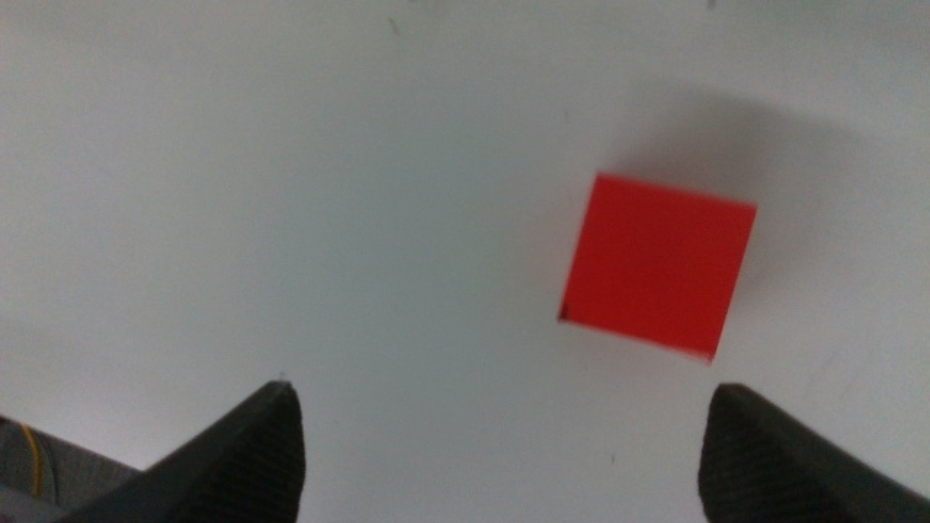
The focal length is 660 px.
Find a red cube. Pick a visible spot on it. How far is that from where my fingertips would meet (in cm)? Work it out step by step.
Where the fingertips would meet: at (501, 435), depth ≈ 11.9 cm
Red cube: at (657, 265), depth ≈ 19.9 cm
Ahead = object depth − fingertip depth = 19.9 − 11.9 = 8.0 cm
Right of the fingertips ≈ 5.1 cm
Down from the fingertips ≈ -3.0 cm
Total distance = √(ahead² + right² + down²) = √(8.0² + 5.1² + (-3.0)²) = 10.0 cm
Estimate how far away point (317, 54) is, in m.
0.267
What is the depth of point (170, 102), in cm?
28.0
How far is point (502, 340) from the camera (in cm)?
26.8
